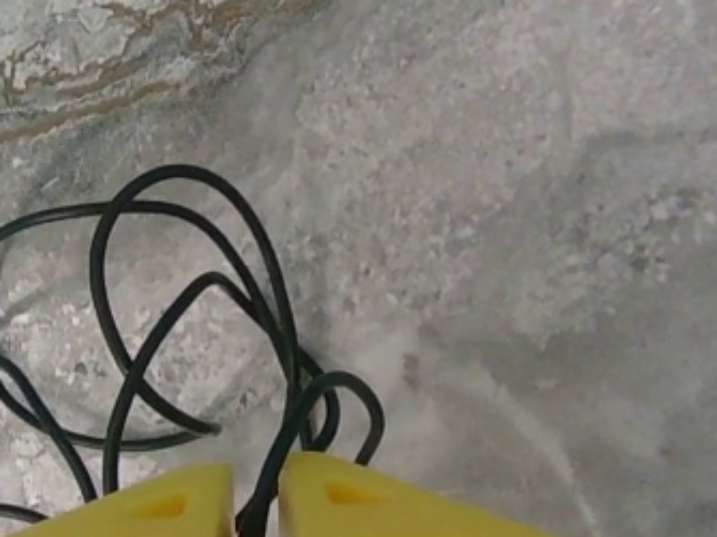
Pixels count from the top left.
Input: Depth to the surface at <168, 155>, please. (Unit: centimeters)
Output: Approximately 13.1 centimeters.
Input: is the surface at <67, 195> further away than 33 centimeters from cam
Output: No
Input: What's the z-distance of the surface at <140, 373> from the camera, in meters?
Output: About 0.134 meters from the camera.
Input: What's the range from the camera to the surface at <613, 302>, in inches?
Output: Maybe 4.5 inches.
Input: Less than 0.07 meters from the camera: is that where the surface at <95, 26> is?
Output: No
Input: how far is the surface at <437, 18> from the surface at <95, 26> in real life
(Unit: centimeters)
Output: 5.8 centimeters or so.
